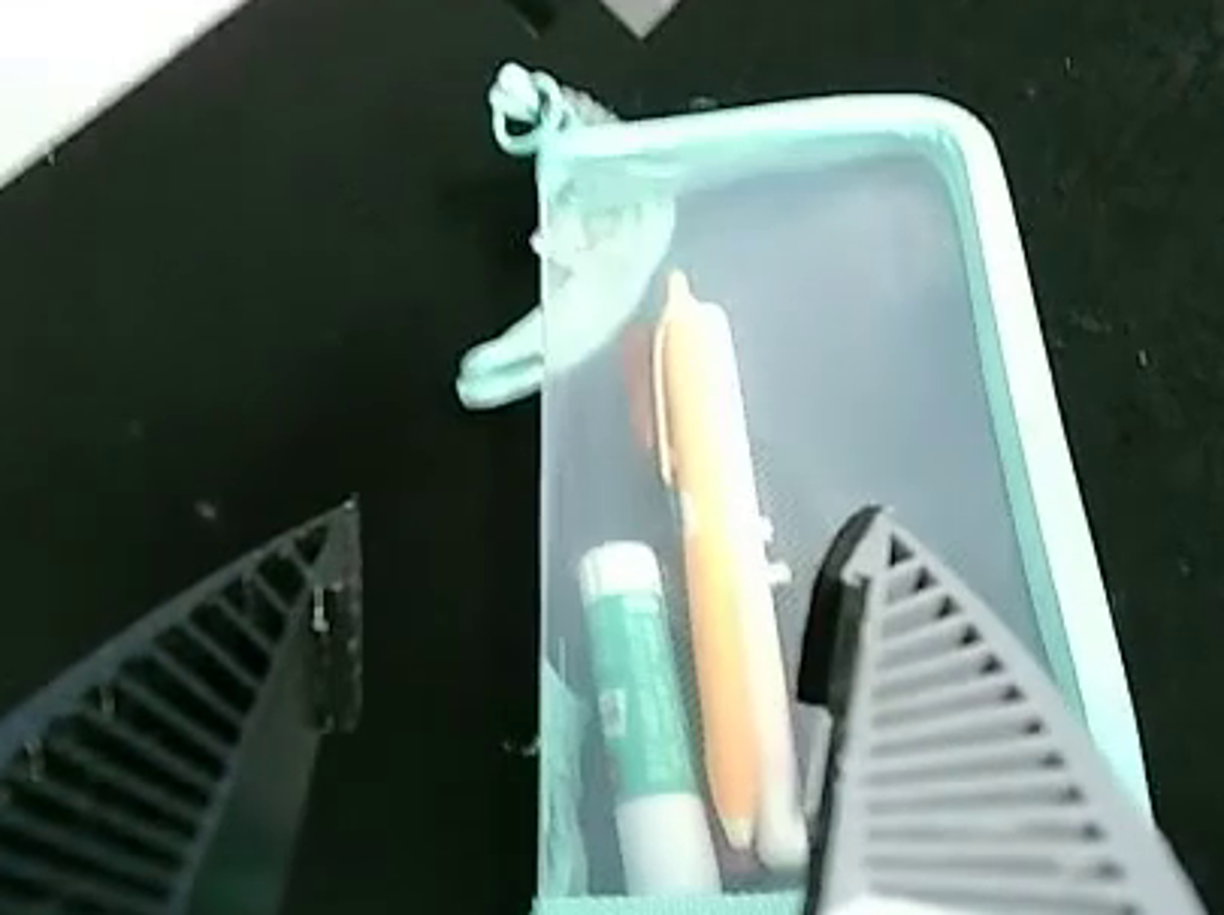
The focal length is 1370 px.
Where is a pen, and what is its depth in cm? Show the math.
Position in the image: (711, 532)
Edges: (682, 275), (768, 866)
Span in pixels = √((768 - 682)² + (866 - 275)²) = 597 px
Physical span ≈ 14.5 cm
Distance = focal length · physical span / span in pixels = 1370 · 14.5 / 597 = 33.3 cm
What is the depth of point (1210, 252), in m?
0.322
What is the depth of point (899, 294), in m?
0.340
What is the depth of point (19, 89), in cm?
48.5
